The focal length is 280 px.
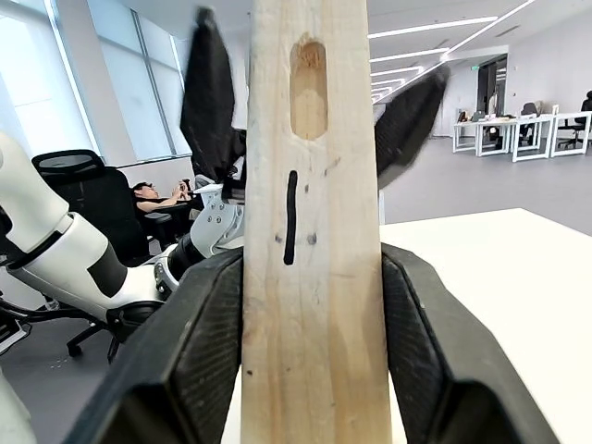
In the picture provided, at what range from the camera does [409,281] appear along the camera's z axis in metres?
0.07

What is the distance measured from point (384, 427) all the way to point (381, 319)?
0.03 metres

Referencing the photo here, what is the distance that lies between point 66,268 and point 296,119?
0.29 meters

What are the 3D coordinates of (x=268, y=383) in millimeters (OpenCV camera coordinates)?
(-11, 41, 79)

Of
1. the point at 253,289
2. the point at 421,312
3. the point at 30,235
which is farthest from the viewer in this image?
the point at 30,235

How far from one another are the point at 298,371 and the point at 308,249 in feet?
0.11

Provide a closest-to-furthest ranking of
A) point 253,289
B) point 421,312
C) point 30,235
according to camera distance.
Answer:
point 421,312 < point 253,289 < point 30,235

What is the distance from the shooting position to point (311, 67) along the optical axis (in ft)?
0.31

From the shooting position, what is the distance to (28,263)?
0.25 meters

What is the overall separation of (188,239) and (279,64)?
0.728 ft

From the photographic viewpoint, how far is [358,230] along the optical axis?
82 mm

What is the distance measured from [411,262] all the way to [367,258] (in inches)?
0.46

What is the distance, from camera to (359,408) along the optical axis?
77 millimetres

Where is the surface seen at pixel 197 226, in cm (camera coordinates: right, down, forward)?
(-10.3, -0.9, 26.2)

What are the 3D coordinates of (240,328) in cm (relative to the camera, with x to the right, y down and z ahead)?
(-1.9, 2.7, 8.0)

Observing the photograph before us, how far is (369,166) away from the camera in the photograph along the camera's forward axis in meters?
0.09

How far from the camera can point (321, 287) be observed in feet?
0.26

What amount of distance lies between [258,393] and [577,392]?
1.167 feet

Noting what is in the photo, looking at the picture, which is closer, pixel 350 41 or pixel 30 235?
pixel 350 41

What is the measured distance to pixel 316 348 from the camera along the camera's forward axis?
0.08 meters

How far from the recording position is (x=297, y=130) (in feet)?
0.30

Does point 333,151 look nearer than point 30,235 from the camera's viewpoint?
Yes

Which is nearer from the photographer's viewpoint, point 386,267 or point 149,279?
point 386,267
